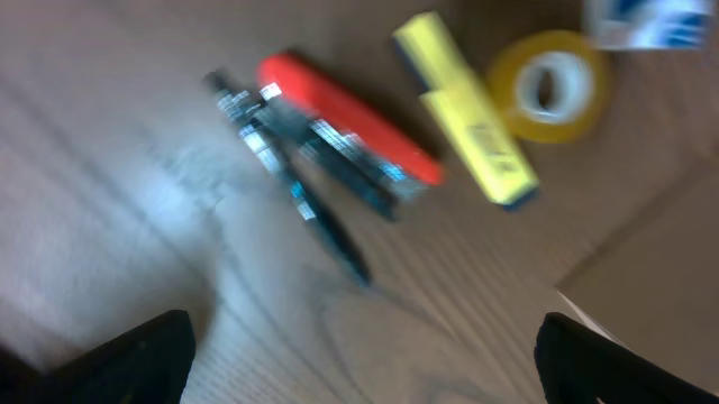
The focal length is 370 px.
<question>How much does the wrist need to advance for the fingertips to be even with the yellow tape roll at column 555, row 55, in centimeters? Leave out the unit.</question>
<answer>12.7</answer>
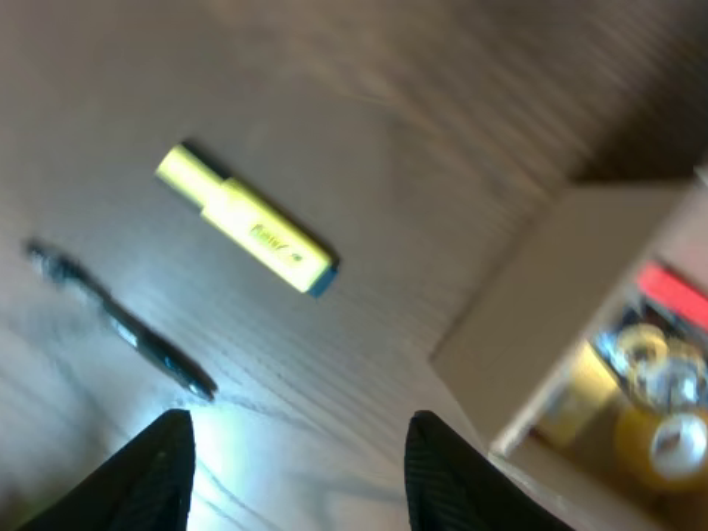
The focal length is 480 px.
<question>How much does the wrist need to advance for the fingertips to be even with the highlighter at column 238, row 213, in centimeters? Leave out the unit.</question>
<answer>18.1</answer>
